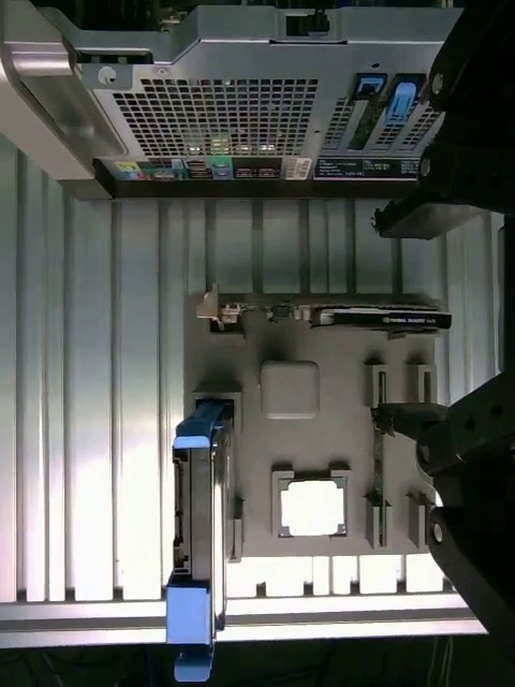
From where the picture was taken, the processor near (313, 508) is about thirty-three centimetres away.
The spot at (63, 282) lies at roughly thirty-five centimetres from the camera.
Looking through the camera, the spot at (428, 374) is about thirty-three centimetres away.
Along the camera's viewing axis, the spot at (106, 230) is thirty-five centimetres out.
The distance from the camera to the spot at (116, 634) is thirty-five centimetres.
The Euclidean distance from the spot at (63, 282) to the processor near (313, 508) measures twenty-eight centimetres.
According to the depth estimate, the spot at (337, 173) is thirty-four centimetres from the camera.
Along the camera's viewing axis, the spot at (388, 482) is thirty-five centimetres out.
